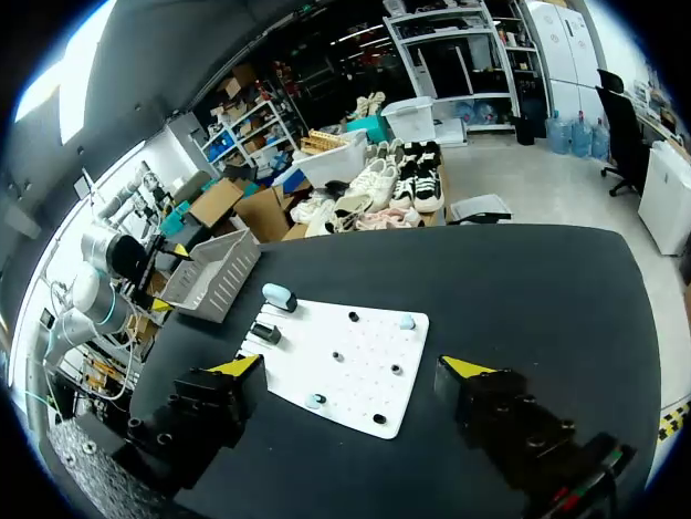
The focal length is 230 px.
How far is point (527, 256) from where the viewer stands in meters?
0.266

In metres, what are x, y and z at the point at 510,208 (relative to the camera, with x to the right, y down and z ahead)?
(1.172, -0.385, 1.341)

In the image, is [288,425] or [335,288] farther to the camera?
[335,288]

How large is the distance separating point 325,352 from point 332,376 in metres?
0.038

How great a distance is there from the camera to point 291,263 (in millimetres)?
494

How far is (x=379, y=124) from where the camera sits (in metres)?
1.245

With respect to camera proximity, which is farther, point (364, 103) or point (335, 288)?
point (364, 103)

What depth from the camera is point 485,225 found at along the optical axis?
34.1cm

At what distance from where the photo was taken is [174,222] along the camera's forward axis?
6.031 ft

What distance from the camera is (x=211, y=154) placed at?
3.999 metres

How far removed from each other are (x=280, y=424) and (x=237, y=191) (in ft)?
4.952

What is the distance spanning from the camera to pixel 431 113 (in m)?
1.077

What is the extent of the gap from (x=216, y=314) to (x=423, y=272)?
1.416ft

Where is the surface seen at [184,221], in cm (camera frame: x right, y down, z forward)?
(-155.2, -38.5, 183.9)

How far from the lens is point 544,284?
225mm

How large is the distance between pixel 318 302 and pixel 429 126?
124.6 centimetres

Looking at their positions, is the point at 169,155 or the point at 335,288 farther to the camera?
the point at 169,155
